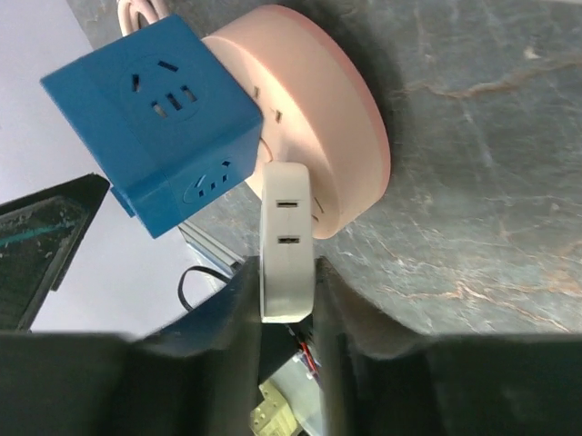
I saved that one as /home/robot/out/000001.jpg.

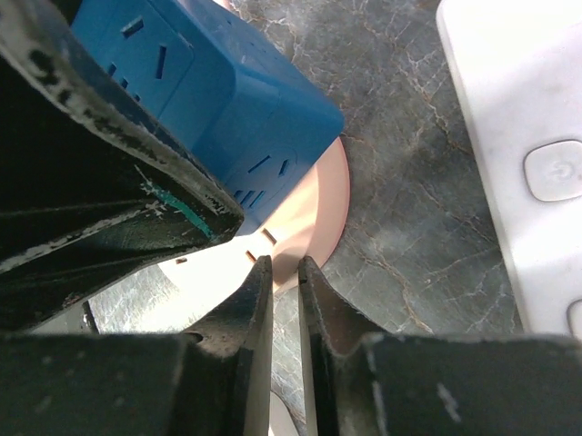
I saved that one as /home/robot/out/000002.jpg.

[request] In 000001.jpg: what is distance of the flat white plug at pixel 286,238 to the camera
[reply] 12.8 centimeters
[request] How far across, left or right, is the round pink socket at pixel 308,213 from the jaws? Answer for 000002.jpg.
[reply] right 0.8 centimeters
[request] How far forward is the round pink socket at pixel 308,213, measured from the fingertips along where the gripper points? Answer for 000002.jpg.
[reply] 1.1 centimeters
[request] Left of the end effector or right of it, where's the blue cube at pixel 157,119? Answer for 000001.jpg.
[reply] left
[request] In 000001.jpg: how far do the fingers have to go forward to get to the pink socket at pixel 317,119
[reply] 2.5 centimeters
